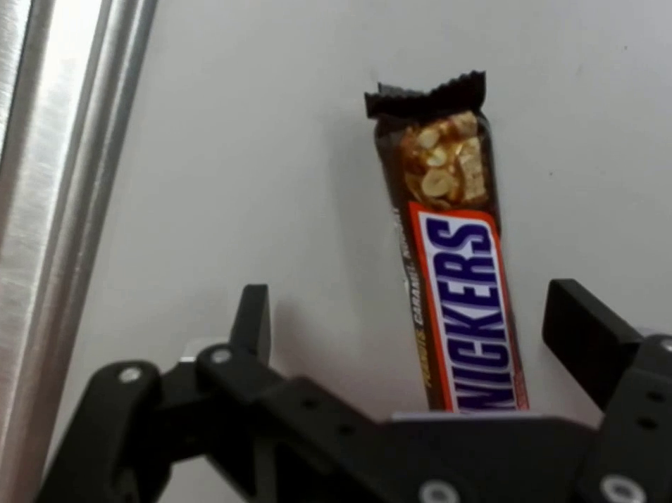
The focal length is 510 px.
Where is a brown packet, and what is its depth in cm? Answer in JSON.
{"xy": [432, 129], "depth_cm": 13.9}
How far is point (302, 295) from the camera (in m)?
0.173
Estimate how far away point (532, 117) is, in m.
0.160
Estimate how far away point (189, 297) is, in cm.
17.4
